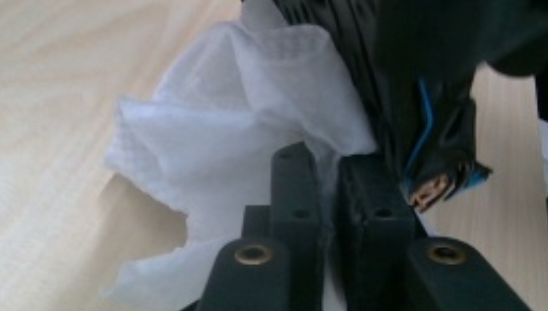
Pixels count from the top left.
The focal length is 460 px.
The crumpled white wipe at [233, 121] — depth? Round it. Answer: It's 10 cm away.
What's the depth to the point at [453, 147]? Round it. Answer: I'd estimate 10 cm.
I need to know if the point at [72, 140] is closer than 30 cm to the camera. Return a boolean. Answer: true
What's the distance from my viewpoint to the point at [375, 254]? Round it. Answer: Roughly 7 cm from the viewpoint.
